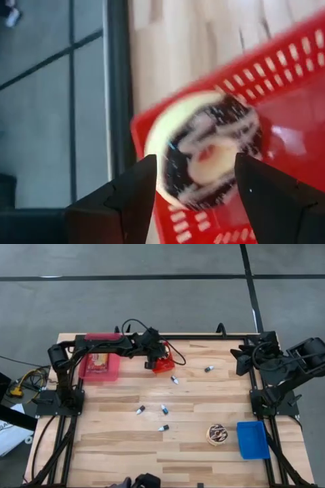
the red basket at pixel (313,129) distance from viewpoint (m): 0.152
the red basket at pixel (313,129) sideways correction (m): 0.084 to the right
